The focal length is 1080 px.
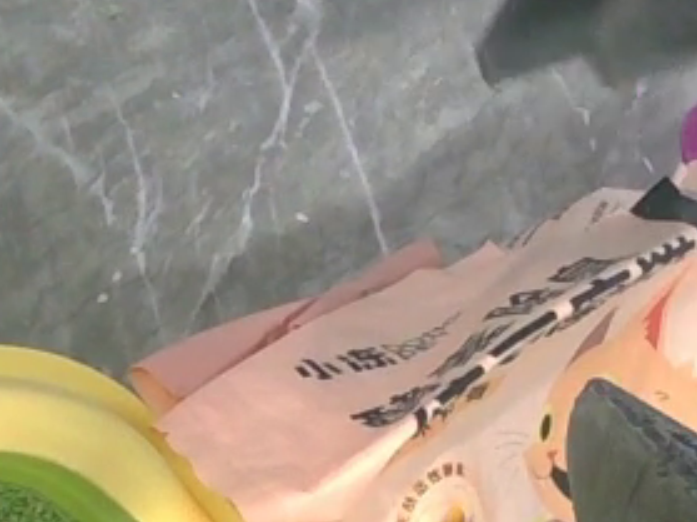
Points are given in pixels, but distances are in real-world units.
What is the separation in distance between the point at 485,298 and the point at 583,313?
0.106ft

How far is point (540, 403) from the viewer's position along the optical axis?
1.130ft

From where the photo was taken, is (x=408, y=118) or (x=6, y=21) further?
(x=408, y=118)

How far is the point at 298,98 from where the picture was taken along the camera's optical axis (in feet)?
1.586

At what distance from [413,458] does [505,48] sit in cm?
12.3

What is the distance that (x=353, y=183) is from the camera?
47.8cm

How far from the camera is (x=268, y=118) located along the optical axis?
0.474 metres

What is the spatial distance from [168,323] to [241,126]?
0.096 m

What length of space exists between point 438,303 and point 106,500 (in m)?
0.139

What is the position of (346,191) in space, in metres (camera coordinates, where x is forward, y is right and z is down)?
(0.475, -0.002, -0.031)

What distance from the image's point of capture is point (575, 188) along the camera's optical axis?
0.521 meters

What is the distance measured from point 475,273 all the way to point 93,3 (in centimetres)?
21.2

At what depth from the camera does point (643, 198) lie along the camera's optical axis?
357mm

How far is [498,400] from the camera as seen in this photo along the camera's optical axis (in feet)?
1.043

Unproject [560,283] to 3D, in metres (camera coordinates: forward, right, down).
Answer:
(0.320, 0.062, 0.007)

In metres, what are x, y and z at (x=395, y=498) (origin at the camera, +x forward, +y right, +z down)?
(0.294, 0.013, 0.064)

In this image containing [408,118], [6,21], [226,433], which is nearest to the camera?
[226,433]

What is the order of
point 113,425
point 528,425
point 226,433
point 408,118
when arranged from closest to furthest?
point 113,425 → point 226,433 → point 528,425 → point 408,118

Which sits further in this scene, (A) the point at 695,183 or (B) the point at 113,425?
(A) the point at 695,183

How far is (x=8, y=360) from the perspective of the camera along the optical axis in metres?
0.308

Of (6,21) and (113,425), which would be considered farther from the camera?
(6,21)

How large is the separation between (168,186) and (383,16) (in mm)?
143

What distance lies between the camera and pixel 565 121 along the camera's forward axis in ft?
1.750
